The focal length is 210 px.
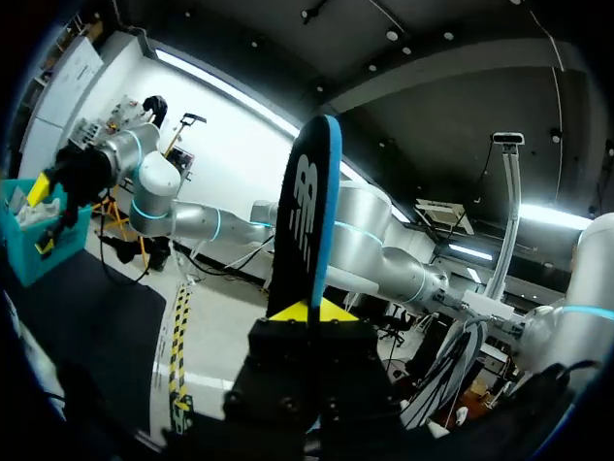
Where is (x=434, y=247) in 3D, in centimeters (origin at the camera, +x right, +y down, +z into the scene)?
(321.5, 45.7, 446.3)

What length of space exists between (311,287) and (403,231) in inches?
188.43

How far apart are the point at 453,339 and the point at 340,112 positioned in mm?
2858

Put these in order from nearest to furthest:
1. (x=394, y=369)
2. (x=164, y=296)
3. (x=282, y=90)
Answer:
(x=394, y=369)
(x=164, y=296)
(x=282, y=90)

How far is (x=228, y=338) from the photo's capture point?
1.66m

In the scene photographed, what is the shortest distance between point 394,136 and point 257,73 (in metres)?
2.33

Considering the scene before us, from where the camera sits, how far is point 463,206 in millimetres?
2581

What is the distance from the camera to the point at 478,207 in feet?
8.61

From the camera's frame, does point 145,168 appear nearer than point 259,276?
Yes

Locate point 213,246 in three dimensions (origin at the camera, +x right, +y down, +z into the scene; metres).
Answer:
(-1.463, 0.247, 2.979)

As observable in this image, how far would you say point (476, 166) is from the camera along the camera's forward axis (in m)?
2.03

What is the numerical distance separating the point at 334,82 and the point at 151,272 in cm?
333.3

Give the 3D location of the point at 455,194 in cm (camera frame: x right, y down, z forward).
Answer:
(262.7, -62.7, 289.2)

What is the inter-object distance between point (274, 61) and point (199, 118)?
1.54 meters

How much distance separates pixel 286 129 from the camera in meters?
2.94

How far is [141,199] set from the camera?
0.30m

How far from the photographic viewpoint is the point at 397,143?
2.82 meters

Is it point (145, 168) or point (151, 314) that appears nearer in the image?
point (145, 168)

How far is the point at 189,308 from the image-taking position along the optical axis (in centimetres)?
173.8

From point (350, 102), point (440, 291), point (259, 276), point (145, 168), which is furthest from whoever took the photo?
point (259, 276)

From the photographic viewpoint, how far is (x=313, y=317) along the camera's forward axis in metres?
0.09

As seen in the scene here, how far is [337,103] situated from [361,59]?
75.2 cm

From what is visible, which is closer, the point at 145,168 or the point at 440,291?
the point at 145,168
